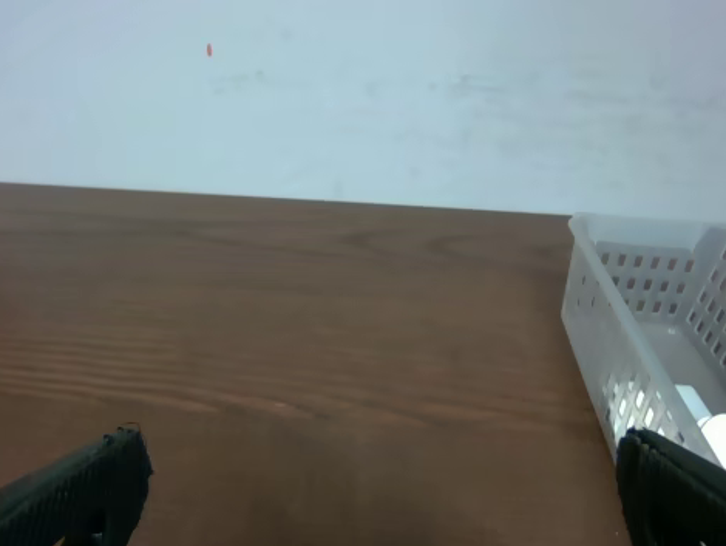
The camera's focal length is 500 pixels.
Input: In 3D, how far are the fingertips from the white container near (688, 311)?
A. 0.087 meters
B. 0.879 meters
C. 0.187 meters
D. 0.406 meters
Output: D. 0.406 meters
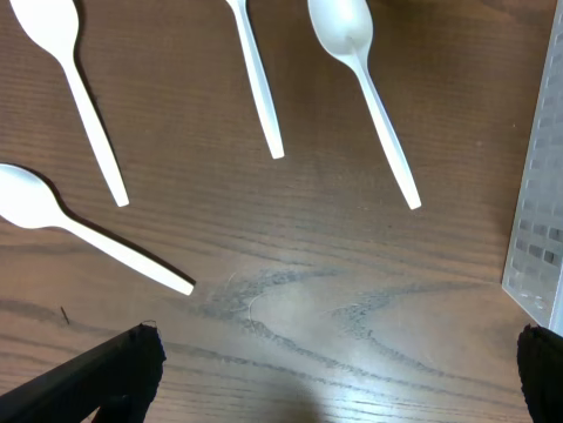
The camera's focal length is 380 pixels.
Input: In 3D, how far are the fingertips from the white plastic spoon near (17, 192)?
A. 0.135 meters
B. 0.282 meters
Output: B. 0.282 meters
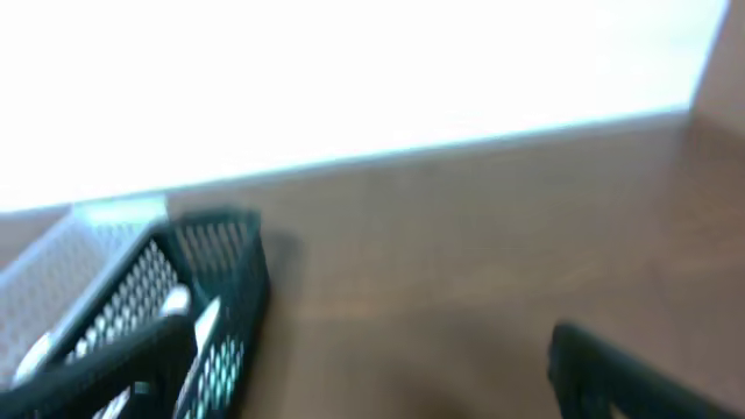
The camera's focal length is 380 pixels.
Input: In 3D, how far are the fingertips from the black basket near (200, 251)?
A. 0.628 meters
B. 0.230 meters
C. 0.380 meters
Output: C. 0.380 meters
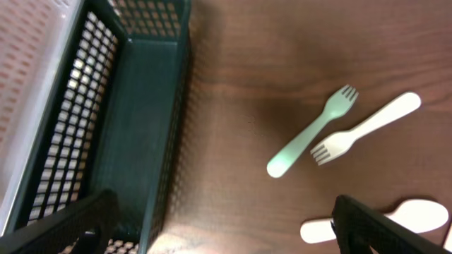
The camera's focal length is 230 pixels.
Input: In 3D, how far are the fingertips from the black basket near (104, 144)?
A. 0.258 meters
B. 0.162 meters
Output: A. 0.258 meters
